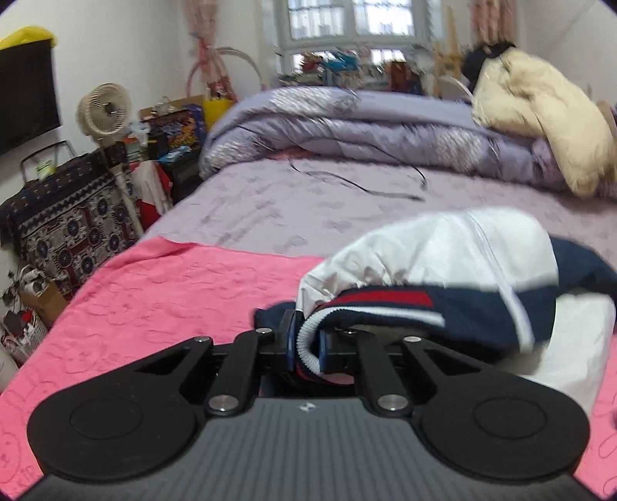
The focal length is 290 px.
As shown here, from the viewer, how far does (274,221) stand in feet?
1.824

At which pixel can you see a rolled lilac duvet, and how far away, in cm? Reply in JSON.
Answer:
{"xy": [347, 126], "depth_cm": 77.9}

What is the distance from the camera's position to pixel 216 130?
89.3 centimetres

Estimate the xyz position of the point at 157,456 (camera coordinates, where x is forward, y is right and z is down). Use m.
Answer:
(0.040, -0.030, 0.040)

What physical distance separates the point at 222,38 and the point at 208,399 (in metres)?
2.573

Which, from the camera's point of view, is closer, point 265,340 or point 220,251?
point 265,340

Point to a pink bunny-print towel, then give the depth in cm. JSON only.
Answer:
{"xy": [174, 277], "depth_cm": 40.9}

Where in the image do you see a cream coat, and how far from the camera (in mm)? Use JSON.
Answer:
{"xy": [540, 115], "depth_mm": 555}

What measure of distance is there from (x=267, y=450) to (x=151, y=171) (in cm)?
169.0

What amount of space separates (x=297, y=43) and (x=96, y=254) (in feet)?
8.568

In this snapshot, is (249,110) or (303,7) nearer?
(249,110)

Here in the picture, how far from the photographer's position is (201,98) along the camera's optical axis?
1.748 meters

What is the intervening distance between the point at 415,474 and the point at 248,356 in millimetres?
59

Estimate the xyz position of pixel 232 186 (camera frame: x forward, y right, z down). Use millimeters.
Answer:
(725, -204, -170)

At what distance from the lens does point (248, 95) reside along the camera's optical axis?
2.066m

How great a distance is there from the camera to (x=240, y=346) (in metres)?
0.089

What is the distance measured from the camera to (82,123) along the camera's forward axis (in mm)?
861

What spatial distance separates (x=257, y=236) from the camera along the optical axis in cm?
51.1

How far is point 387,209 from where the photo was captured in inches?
22.49

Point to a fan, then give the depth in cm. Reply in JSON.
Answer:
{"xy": [104, 111], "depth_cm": 91.6}

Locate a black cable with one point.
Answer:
(383, 194)

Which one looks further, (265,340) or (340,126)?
(340,126)
